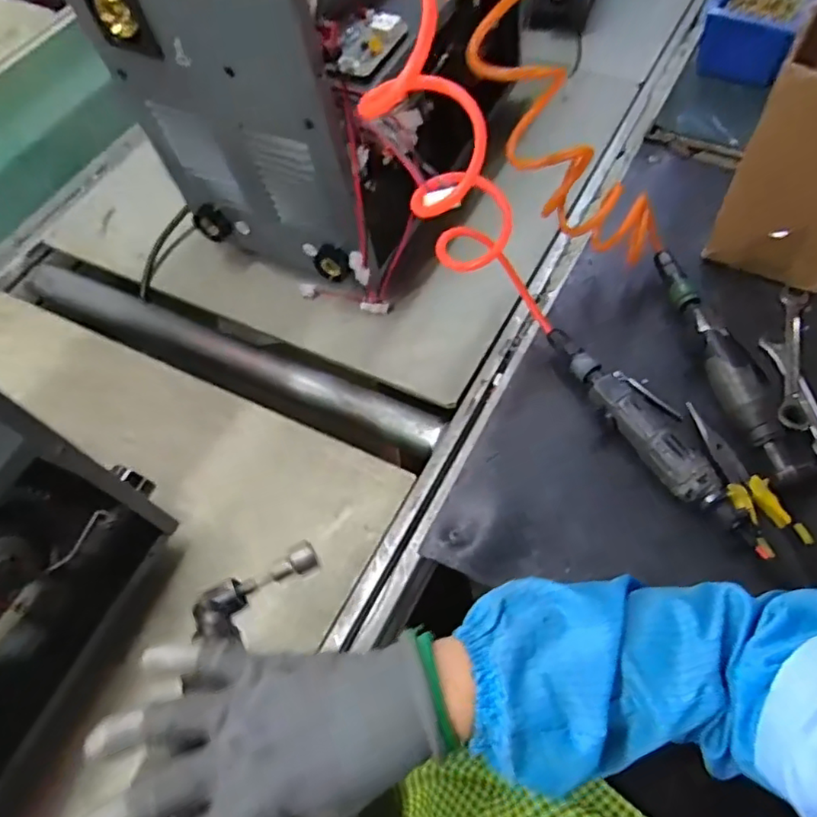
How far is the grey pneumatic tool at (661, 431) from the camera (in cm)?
54.4
